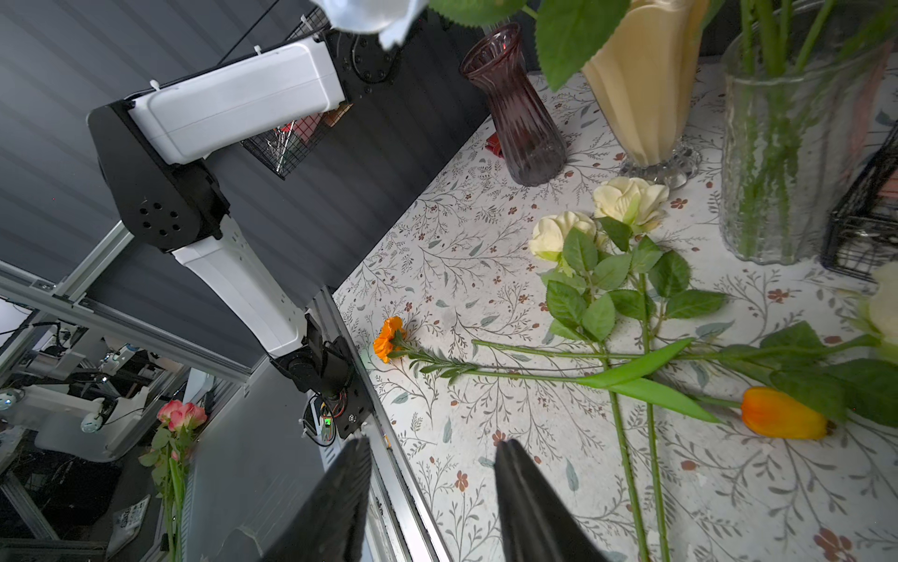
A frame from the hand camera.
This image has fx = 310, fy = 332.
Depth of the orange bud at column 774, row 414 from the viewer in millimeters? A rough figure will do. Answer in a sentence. It's 236mm away.
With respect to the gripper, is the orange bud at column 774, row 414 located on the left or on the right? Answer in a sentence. The answer is right.
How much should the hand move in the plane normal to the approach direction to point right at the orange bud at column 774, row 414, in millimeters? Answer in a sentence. Move 254mm right and 105mm down.
